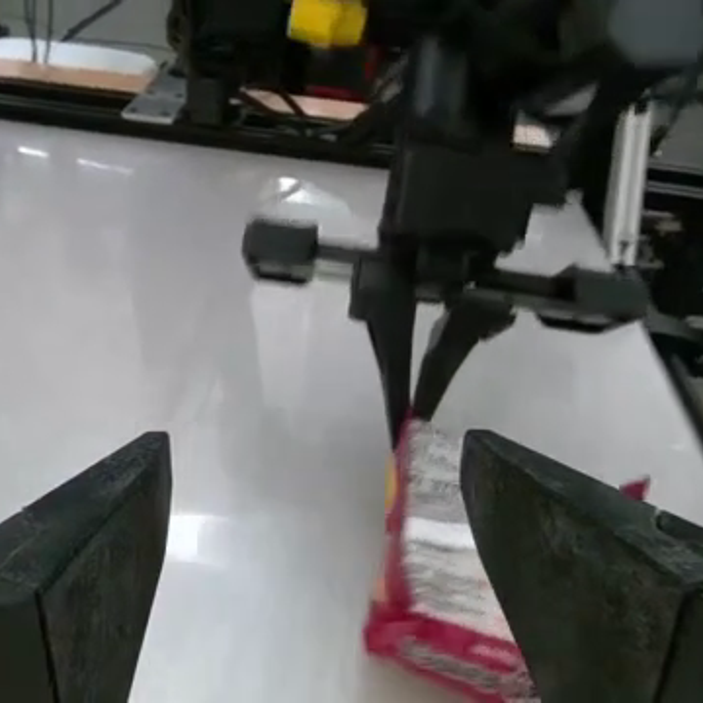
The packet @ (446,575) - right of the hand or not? Yes
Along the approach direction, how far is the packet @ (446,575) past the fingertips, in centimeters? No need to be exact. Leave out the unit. 10
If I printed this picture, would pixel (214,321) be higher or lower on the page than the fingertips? Higher
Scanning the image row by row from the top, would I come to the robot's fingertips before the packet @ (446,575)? Yes
